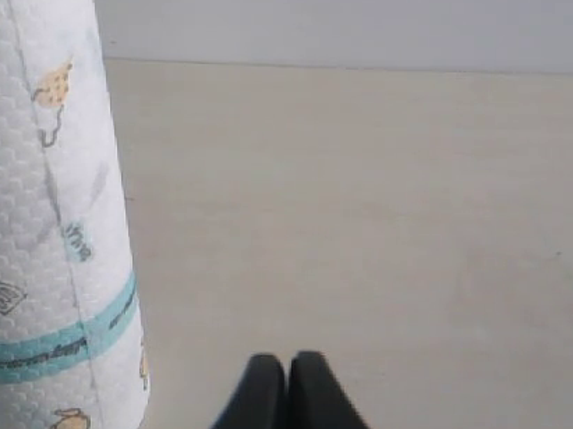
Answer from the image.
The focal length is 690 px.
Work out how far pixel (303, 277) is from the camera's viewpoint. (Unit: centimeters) 40.9 centimeters
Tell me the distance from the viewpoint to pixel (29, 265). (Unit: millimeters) 238 millimeters
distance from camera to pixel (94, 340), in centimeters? 27.0 centimeters
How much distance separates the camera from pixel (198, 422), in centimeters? 32.1 centimeters
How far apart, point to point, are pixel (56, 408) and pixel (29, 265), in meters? 0.071 meters
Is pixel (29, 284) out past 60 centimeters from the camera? nope
